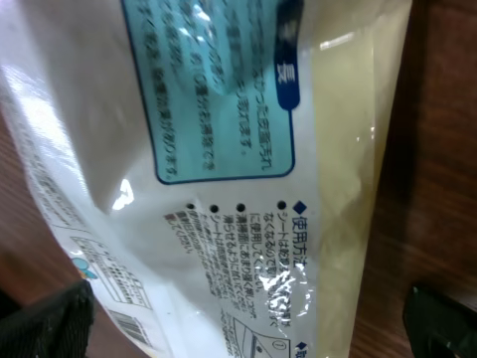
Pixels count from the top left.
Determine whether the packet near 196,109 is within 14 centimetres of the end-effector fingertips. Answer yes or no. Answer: yes
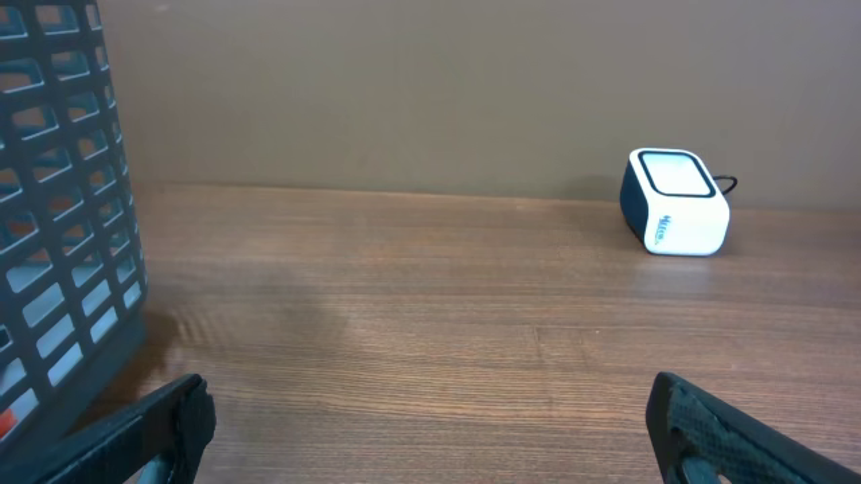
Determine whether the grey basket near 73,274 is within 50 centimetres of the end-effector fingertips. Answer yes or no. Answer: yes
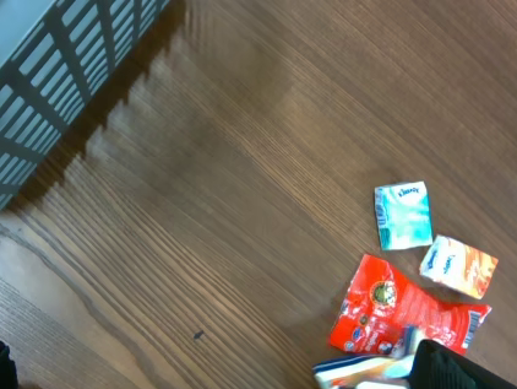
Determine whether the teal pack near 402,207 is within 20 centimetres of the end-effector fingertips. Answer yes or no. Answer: no
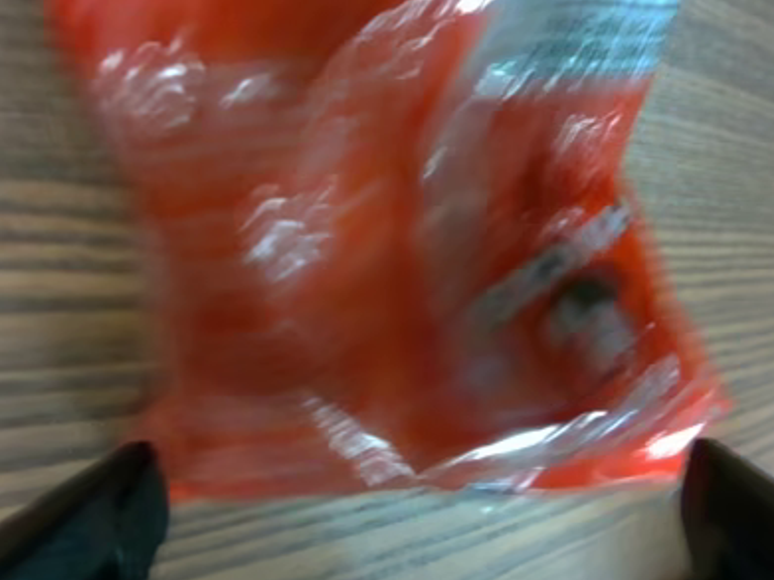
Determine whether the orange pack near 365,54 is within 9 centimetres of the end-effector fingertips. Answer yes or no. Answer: yes
